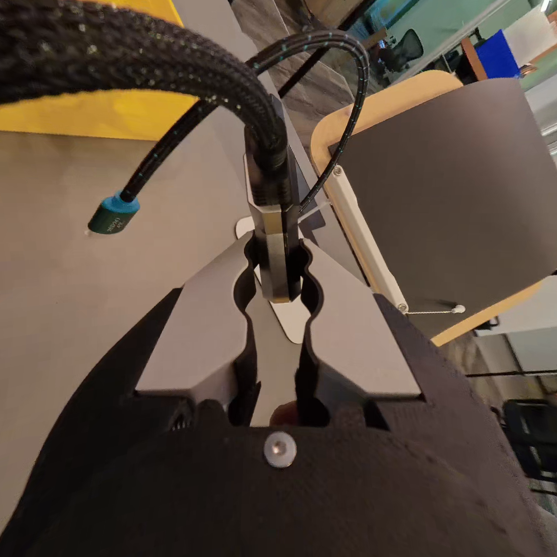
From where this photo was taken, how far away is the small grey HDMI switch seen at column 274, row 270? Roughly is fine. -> 5 inches
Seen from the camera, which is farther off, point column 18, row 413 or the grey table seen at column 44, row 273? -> the grey table seen at column 44, row 273
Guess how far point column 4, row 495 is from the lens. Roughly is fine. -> 8 inches
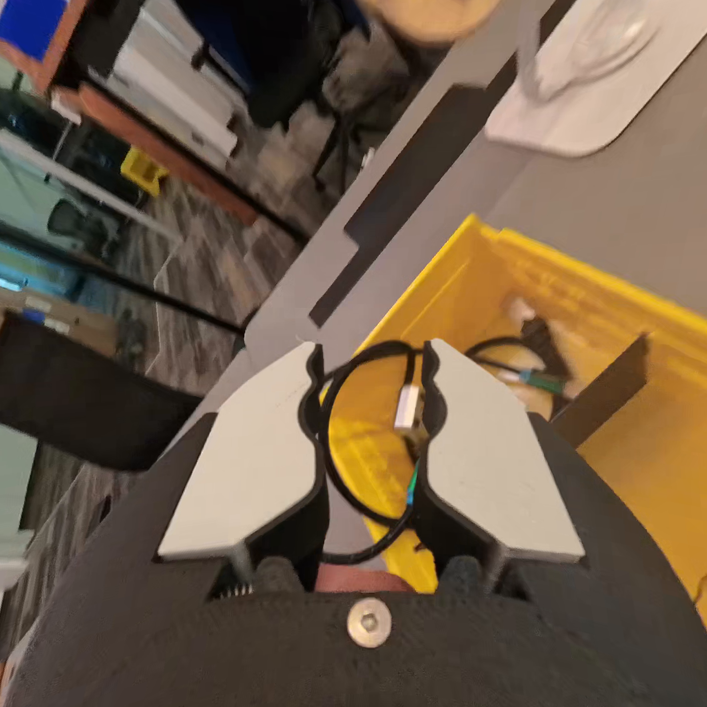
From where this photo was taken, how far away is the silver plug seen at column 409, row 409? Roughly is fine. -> 10 inches
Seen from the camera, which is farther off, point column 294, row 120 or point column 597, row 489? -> point column 294, row 120
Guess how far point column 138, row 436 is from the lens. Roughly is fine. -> 40 inches
